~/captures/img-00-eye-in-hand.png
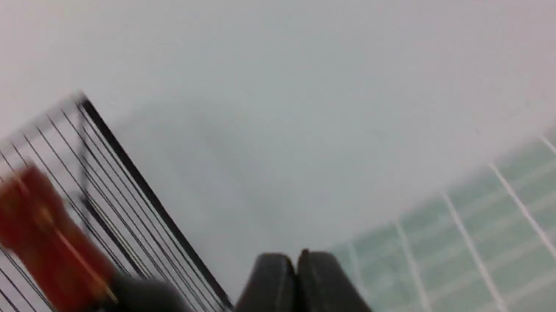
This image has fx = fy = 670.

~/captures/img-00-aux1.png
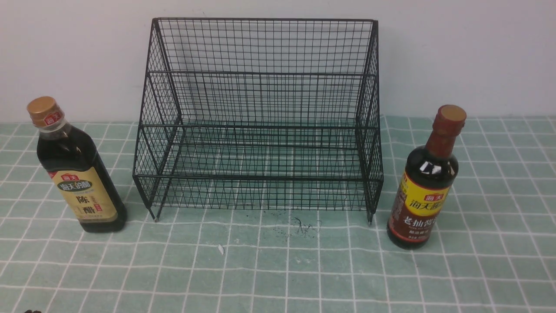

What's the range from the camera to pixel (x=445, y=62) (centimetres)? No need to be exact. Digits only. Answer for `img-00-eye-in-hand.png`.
55
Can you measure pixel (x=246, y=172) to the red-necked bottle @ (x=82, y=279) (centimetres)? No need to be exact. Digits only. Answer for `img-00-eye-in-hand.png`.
30
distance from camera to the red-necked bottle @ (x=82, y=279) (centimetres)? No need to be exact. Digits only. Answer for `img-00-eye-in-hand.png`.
30
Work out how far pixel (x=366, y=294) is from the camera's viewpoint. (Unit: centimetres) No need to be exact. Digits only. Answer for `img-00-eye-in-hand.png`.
57
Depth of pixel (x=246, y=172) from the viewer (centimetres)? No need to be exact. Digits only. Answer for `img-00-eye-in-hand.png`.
59
